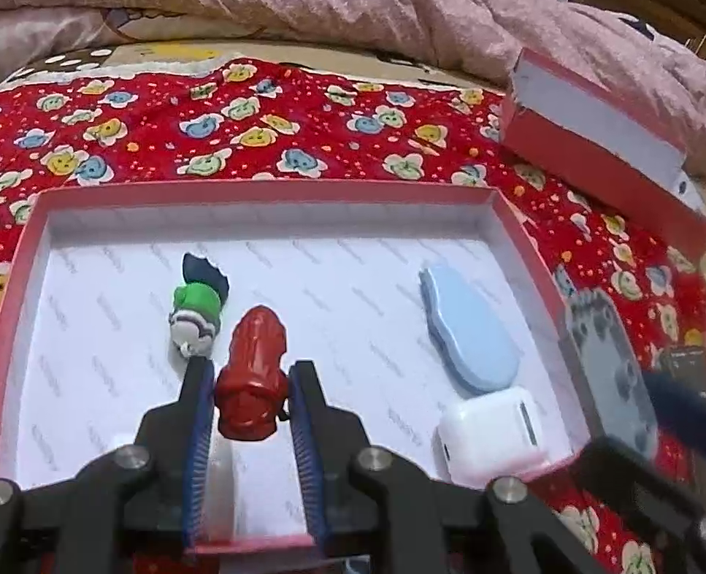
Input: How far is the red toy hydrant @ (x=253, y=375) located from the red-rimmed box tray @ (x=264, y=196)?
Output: about 5.8 inches
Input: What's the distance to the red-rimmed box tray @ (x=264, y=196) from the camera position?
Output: about 9.4 inches
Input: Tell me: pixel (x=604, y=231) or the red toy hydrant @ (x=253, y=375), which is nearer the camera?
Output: the red toy hydrant @ (x=253, y=375)
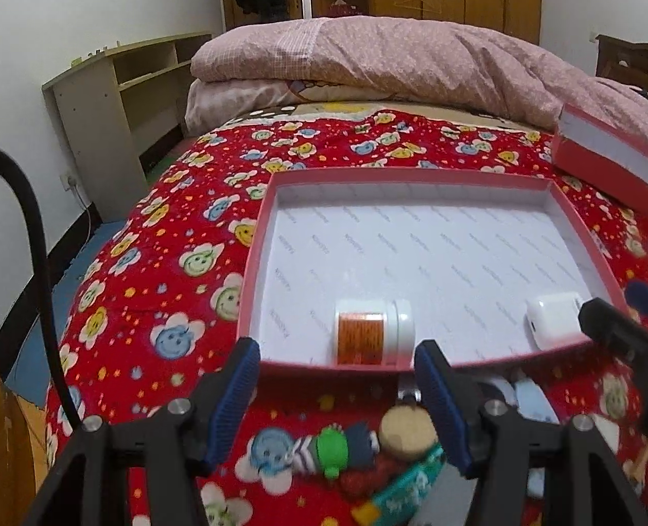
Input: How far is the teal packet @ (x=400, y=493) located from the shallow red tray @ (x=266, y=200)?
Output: about 8.7 inches
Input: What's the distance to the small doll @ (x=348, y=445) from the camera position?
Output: about 5.5 inches
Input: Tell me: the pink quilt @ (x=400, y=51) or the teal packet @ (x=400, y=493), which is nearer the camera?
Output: the teal packet
